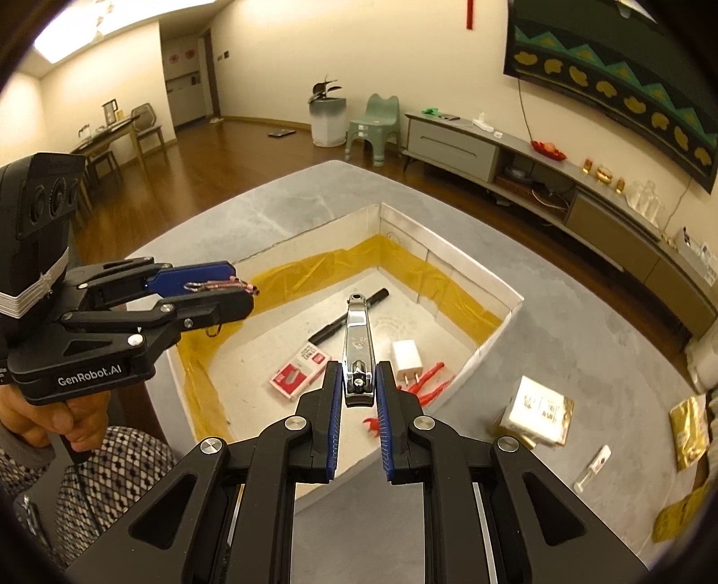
Question: I'd like the distance from the camera to the nail clipper. In centimeters, please. Round it.
Answer: ~13 centimetres.

